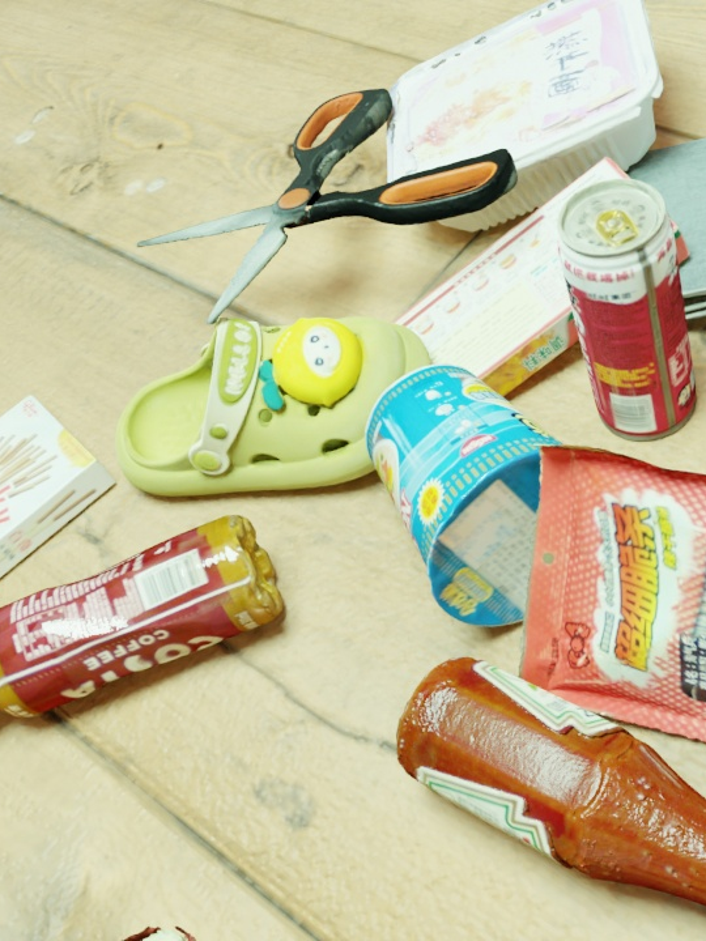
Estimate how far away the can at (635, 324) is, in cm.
58.4
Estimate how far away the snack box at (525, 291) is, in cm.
66.2
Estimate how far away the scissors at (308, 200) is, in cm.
67.9
